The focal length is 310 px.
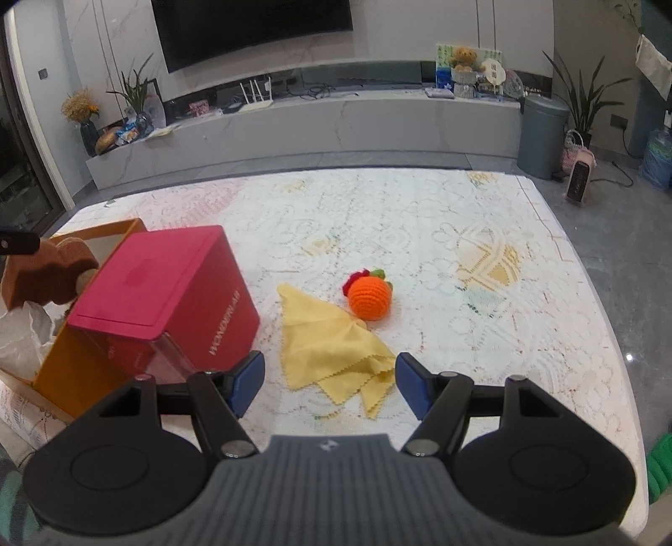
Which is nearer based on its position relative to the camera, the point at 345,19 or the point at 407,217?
the point at 407,217

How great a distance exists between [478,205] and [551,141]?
47.00 inches

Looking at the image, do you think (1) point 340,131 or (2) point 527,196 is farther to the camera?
(1) point 340,131

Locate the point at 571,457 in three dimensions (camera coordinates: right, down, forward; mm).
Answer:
(50, 36, 44)

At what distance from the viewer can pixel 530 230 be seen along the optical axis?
359 millimetres

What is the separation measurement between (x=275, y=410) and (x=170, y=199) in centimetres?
52.6

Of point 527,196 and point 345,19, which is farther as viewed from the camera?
point 345,19

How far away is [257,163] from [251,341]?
1609 millimetres

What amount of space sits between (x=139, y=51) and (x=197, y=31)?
570 mm

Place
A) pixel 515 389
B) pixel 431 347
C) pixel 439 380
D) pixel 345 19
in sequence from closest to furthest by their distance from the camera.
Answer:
pixel 515 389
pixel 439 380
pixel 431 347
pixel 345 19

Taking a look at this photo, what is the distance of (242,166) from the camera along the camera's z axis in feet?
5.487

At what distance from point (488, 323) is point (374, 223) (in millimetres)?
199

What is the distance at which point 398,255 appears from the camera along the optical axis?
14.15 inches

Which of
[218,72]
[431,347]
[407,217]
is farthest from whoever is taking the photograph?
[218,72]

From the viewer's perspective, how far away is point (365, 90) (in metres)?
1.519

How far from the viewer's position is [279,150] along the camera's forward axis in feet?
5.491

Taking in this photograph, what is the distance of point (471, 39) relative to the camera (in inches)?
46.63

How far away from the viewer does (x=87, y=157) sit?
2.005 meters

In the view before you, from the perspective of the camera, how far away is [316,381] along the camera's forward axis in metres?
0.257

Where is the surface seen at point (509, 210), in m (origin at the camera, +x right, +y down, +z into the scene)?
(0.258, -0.110, 0.400)

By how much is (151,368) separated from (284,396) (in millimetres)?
111

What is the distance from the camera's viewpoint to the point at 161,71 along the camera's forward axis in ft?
5.066

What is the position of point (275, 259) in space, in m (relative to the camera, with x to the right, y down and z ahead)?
(-0.070, -0.032, 0.382)
